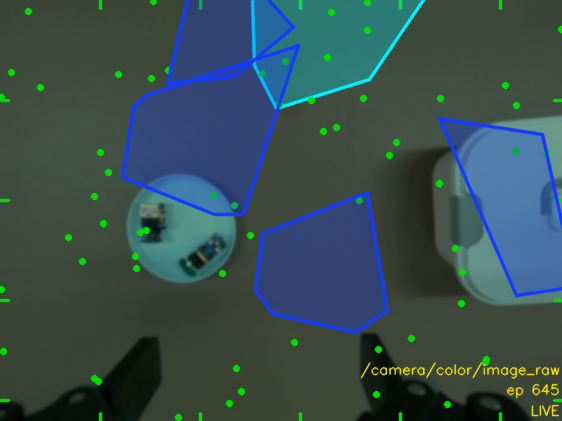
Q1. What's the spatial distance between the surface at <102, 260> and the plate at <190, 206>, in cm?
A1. 18.6 cm.

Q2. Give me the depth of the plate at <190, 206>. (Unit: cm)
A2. 58.4 cm.

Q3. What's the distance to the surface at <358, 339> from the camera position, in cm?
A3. 60.2 cm.

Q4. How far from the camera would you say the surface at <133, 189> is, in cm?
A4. 58.6 cm.

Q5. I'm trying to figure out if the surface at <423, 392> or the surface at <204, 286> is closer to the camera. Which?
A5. The surface at <423, 392>.

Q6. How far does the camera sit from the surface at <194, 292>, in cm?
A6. 60.0 cm.

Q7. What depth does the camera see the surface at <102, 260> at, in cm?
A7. 59.8 cm.

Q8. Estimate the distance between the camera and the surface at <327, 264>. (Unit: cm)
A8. 59.1 cm.

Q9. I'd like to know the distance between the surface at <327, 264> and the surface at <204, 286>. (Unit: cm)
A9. 22.1 cm.

